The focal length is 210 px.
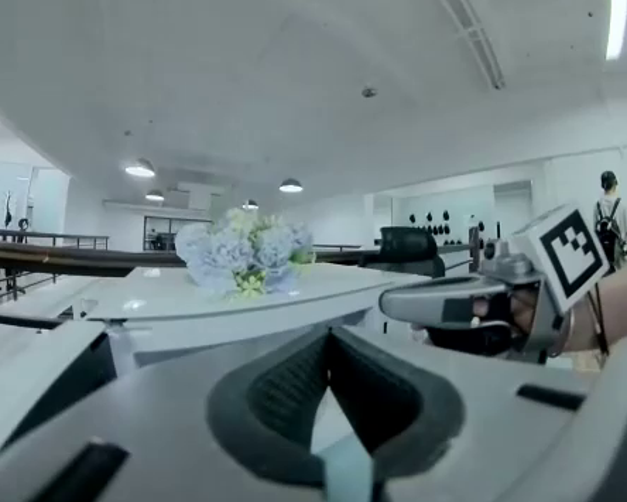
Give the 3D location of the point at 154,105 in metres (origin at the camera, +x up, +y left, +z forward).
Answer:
(2.489, 2.955, 2.830)

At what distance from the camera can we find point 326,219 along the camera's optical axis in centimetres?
614.0

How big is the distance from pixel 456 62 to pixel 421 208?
13.523 ft

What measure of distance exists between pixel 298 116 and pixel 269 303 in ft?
14.774

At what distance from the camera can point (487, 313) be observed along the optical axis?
13.8 centimetres

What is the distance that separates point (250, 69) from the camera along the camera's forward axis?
2492mm

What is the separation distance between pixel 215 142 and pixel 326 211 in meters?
3.518

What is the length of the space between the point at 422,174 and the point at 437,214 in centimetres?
235.6

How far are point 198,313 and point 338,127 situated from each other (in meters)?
4.917

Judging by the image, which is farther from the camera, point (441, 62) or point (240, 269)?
point (441, 62)

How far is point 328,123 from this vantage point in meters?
4.009

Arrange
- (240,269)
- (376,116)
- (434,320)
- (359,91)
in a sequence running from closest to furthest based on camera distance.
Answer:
(434,320) → (240,269) → (359,91) → (376,116)

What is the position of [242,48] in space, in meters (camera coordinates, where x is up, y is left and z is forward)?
(2.694, 1.052, 2.070)

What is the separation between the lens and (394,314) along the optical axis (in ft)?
0.585

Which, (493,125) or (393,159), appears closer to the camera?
(493,125)

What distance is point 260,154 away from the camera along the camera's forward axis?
203.56 inches

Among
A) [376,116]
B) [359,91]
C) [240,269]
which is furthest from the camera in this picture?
[376,116]

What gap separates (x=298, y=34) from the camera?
1.897 meters

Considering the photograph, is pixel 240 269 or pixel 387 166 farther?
pixel 387 166

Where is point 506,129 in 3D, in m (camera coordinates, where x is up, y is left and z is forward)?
(1.787, -2.968, 2.171)

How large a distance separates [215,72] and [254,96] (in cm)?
83.8

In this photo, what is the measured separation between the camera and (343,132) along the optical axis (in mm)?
4347

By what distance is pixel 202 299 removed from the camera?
189 millimetres
